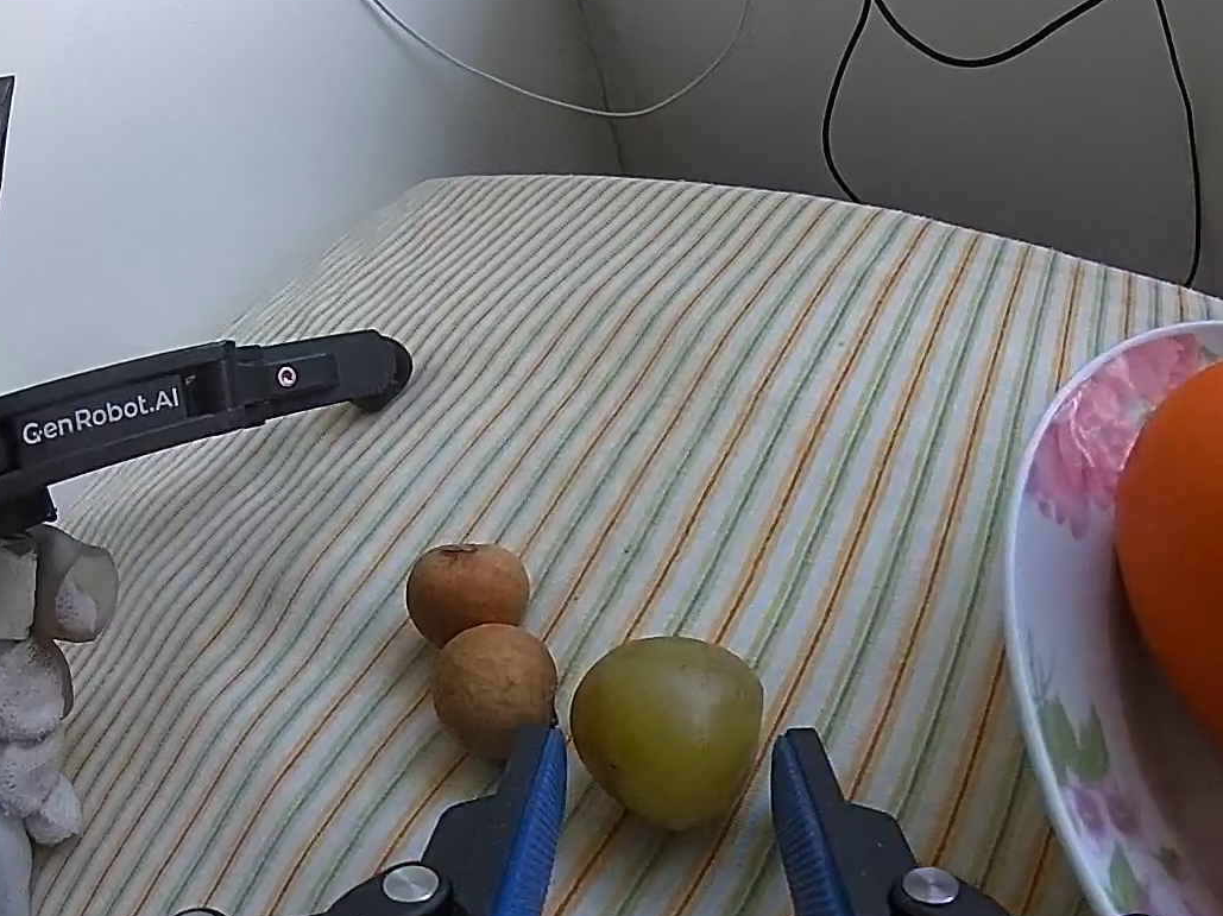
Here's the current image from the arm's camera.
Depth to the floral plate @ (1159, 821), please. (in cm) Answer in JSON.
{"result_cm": 9.0}
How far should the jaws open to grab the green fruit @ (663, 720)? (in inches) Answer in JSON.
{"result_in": 1.3}
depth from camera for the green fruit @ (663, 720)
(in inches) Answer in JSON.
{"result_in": 4.5}
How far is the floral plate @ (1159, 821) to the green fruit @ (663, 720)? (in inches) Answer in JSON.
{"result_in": 3.3}
